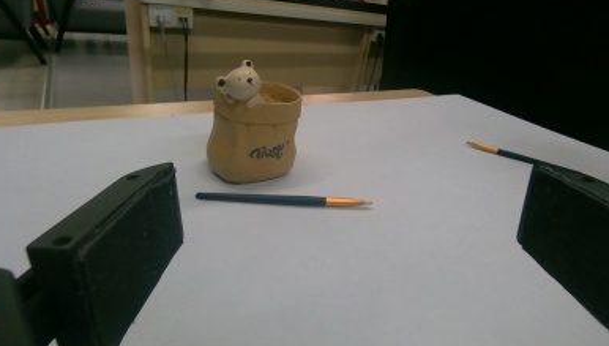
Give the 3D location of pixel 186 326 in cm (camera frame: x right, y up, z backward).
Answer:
(-6.3, -8.3, -18.6)

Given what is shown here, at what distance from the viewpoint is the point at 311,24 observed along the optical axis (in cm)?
174.7

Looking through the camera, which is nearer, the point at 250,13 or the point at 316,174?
the point at 316,174

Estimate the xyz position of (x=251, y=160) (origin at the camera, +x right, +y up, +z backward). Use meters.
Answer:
(-0.046, 0.011, -0.300)

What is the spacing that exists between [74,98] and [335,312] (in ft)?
8.52

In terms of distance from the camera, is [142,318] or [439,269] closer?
[142,318]

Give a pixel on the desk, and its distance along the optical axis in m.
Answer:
(324, 264), 0.240 m

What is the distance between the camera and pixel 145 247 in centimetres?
7.6

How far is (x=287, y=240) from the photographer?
257 mm

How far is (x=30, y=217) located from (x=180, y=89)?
1.47 meters

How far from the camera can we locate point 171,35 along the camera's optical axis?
146.8cm

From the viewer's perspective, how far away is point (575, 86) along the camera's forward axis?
101.3 cm

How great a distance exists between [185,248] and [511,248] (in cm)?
26.2

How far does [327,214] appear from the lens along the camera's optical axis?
29.3 cm

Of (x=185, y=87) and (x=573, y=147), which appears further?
(x=185, y=87)

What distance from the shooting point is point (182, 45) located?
1506mm

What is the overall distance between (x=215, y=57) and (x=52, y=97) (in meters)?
1.34

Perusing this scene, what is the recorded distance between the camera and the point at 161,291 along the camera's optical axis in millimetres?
203
